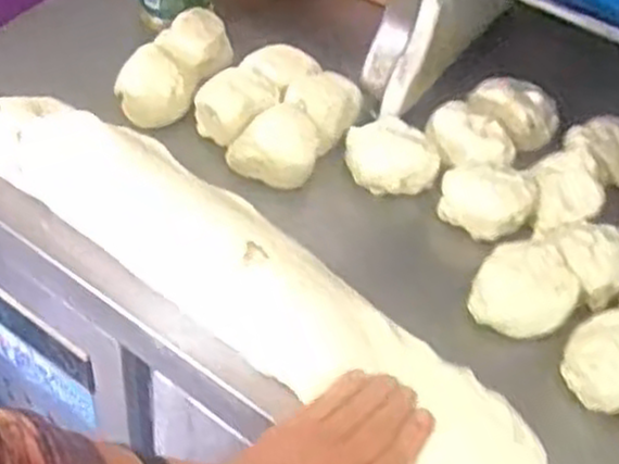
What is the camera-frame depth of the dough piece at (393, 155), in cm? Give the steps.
Edge pixels: (344, 157), (441, 157)
True size across the line of sight ~ 7.9 cm
Size in pixels = 441 - 344 = 97 px
Focal length ~ 860 px
Depth = focal length * true size / size in pixels = 860 * 7.9 / 97 = 70.0 cm
